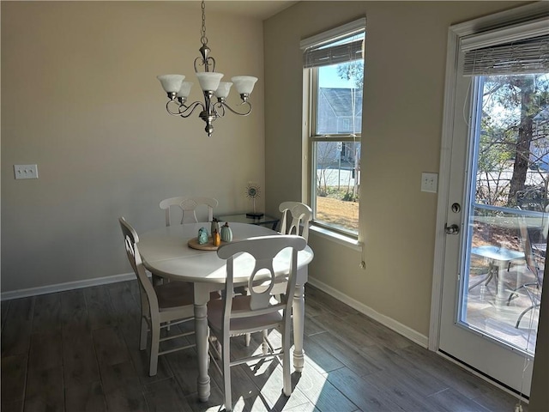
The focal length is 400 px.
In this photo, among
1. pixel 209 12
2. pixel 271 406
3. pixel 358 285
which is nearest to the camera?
pixel 271 406

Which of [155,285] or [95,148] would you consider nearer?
[155,285]

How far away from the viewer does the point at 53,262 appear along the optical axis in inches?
145

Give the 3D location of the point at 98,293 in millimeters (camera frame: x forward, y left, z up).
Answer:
(3672, 1607, -801)

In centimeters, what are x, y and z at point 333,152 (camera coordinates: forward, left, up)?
(356, -52, 47)

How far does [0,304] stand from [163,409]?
7.28 feet

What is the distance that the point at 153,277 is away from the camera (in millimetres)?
2891

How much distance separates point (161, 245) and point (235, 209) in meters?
1.86

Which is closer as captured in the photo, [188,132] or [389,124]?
[389,124]

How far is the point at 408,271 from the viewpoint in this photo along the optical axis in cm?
280

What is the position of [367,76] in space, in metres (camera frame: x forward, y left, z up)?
(2.99, -0.69, 0.96)

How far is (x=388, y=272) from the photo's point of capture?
9.77ft

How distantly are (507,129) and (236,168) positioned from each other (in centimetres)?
278

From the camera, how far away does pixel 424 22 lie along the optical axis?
99.1 inches

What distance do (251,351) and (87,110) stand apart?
257 cm

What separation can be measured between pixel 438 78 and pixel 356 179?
3.52 ft

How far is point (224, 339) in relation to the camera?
6.72 ft

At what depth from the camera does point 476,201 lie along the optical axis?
7.65 feet

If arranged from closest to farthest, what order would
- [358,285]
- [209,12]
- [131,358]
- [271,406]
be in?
[271,406], [131,358], [358,285], [209,12]

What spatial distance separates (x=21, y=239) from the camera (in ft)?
11.6

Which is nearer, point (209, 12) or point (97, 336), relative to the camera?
point (97, 336)

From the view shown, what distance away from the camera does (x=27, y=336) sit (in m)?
2.88

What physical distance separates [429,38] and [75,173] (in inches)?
122
